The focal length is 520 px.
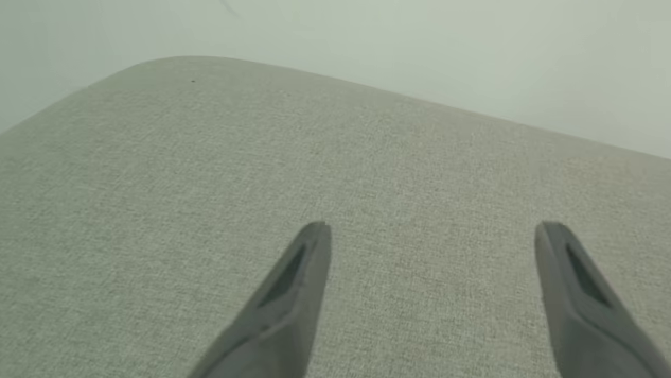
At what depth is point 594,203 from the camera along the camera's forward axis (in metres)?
0.328

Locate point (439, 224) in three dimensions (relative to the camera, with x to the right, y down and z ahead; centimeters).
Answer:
(5.9, 2.1, 29.5)

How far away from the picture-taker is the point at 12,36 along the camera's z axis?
0.682 m

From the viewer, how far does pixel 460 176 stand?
13.40 inches

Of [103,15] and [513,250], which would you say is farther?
[103,15]

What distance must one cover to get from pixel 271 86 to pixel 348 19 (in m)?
0.167

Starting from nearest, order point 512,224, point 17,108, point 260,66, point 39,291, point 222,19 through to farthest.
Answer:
point 39,291 → point 512,224 → point 260,66 → point 222,19 → point 17,108

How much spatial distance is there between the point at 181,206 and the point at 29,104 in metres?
0.539

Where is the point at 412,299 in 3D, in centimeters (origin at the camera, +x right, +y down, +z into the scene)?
(3.7, 5.4, 24.9)

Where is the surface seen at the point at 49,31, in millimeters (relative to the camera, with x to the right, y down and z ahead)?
(-337, -188, 666)

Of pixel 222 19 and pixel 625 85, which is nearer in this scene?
pixel 625 85

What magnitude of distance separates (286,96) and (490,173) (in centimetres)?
18.1

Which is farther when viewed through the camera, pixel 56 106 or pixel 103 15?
pixel 103 15

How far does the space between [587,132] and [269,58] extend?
380 mm

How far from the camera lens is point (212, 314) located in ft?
0.790

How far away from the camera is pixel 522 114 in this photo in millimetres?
574

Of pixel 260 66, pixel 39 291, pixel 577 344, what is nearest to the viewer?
pixel 577 344

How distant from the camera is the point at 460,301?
0.249 m

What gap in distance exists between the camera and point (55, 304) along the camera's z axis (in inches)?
9.69

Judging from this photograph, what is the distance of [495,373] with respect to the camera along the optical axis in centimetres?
21.9

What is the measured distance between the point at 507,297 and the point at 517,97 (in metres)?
0.374

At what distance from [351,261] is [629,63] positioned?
432 millimetres

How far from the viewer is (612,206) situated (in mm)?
328
